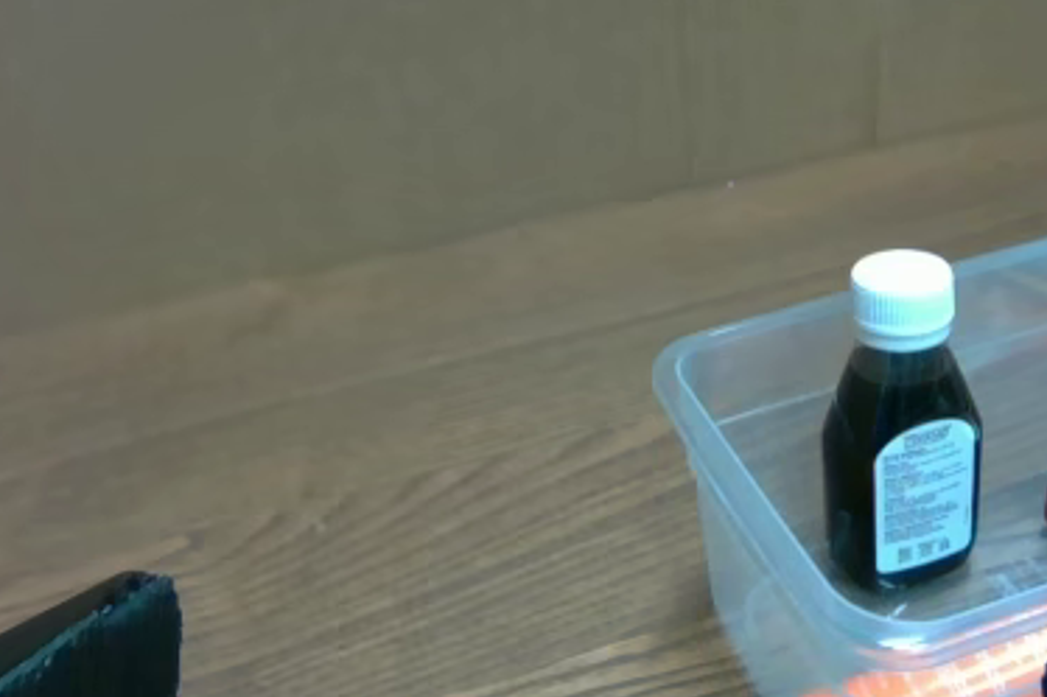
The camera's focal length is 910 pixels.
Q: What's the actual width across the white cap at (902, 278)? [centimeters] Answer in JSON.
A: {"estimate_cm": 2.8}
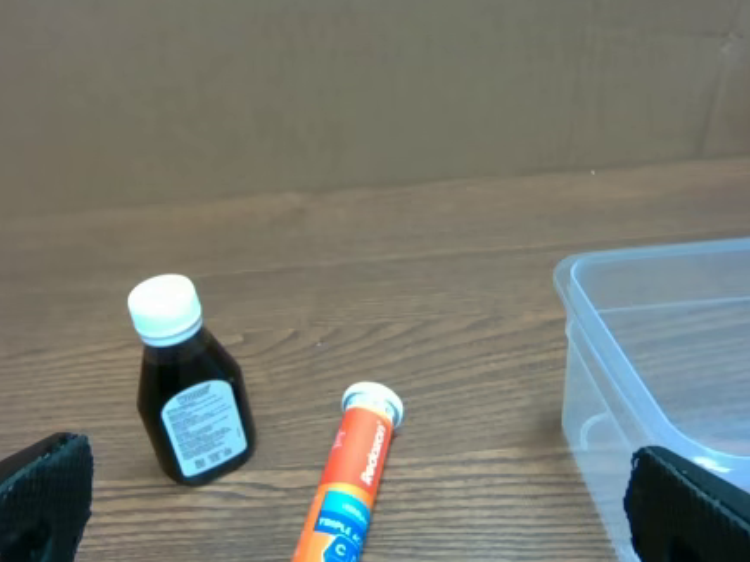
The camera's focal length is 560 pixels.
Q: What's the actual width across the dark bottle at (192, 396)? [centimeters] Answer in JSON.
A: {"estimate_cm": 4.7}
